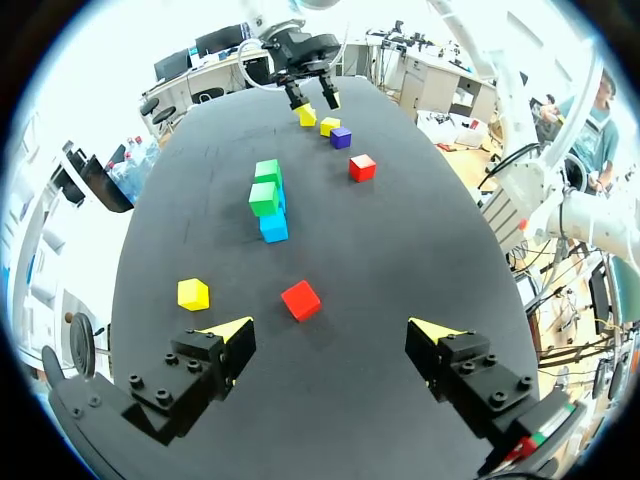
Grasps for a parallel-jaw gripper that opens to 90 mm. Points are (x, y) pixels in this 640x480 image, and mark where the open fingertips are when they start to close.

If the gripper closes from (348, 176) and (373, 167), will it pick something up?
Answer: Yes

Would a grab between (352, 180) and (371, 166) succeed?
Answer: Yes

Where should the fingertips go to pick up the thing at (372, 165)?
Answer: [[340, 172], [382, 173]]

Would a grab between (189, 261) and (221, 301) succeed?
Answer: No

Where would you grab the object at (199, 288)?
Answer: [[202, 270], [204, 324]]

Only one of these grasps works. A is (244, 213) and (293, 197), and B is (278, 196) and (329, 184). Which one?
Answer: A

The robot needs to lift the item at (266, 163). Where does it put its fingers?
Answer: [[245, 200], [294, 186]]

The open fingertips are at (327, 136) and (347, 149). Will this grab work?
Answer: Yes

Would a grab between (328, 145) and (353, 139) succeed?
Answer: Yes

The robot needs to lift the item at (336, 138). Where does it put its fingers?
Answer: [[327, 147], [353, 137]]

